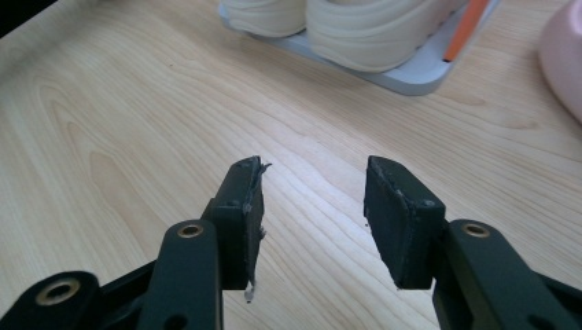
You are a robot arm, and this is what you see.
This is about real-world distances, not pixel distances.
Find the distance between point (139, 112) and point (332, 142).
0.188m
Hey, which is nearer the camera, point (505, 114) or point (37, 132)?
point (505, 114)
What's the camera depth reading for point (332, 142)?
0.219m
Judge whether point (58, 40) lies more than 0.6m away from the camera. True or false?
false
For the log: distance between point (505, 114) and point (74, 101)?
0.391m
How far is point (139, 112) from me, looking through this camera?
0.281m
